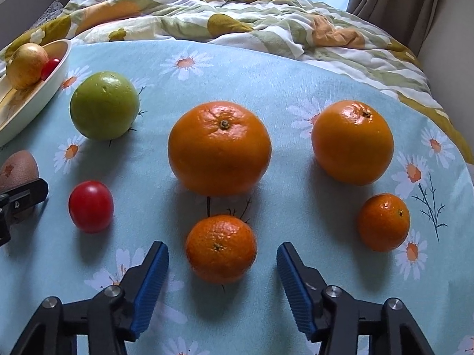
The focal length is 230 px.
Prompt: closer one? the rumpled quilt located at (220,21) / the small mandarin located at (220,249)
Reply in plain English.
Response: Going with the small mandarin.

Prompt: What's the straight distance from the small mandarin located at (220,249) over to the rumpled quilt located at (220,21), in centimetres? Reply in plain English.
Response: 64.7 cm

Prompt: I'd like to know the width of the small mandarin located at (220,249). (Unit: centimetres) Reply in plain English.
Response: Around 3.4 cm, I'd say.

